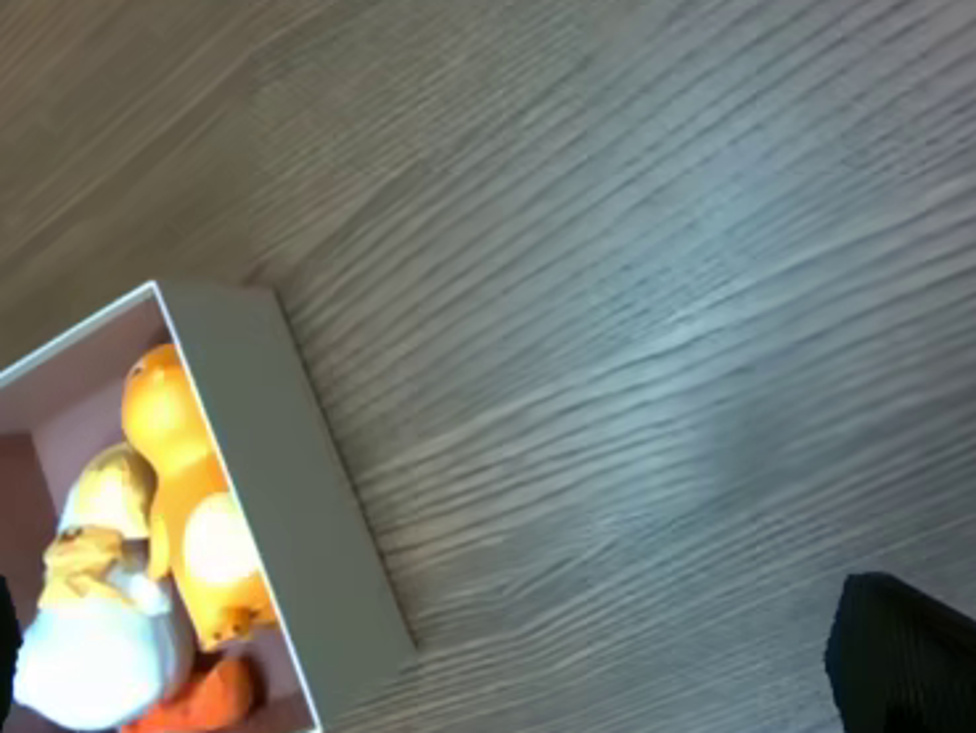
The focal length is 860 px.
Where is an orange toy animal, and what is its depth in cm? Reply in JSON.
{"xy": [202, 551], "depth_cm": 36.8}
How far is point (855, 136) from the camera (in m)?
0.34
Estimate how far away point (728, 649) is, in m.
0.35
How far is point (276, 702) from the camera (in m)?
0.41
